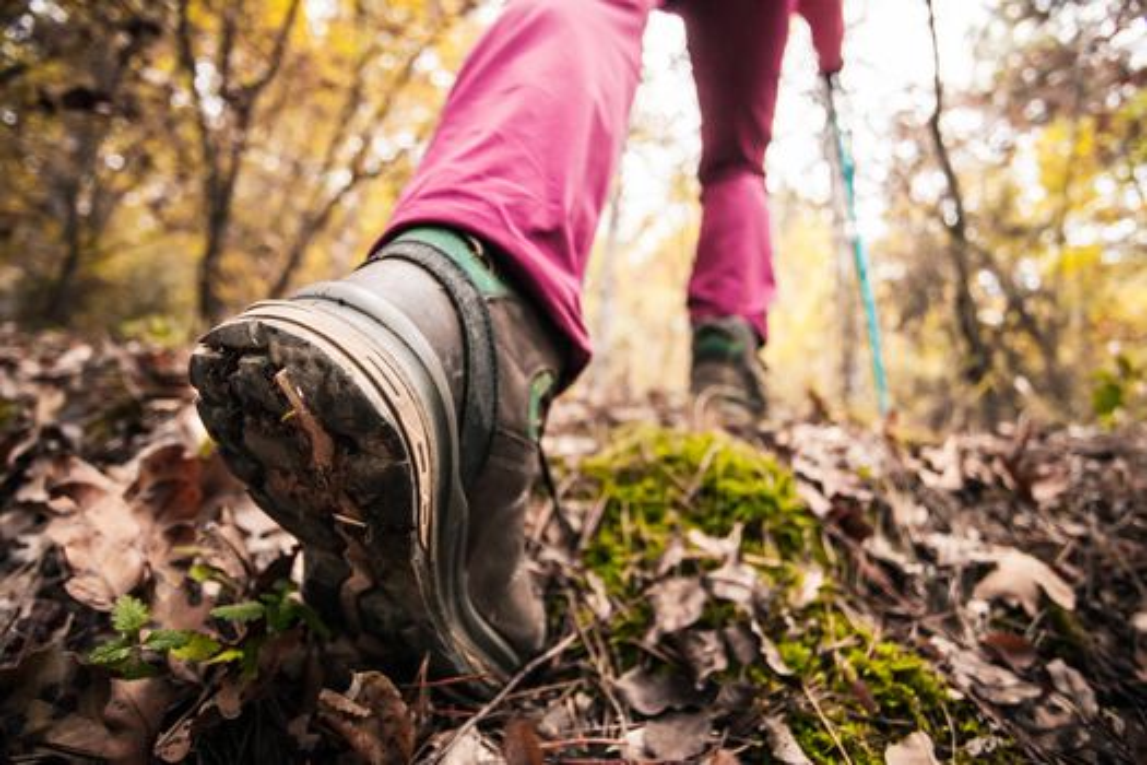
Prompt: Tell me: the second hiking boot at column 726, row 374 or the small green plant at column 202, row 645, which is nearer the camera?
Response: the small green plant

Prompt: distance the second hiking boot at column 726, row 374 and the small green plant at column 202, row 645
No need to be exact. Say it as you would aloud.
Response: twenty-four inches

Prompt: Before I go further, how long is the small green plant at column 202, row 645? No need to be exact. Say it as you would aloud.
Response: five inches

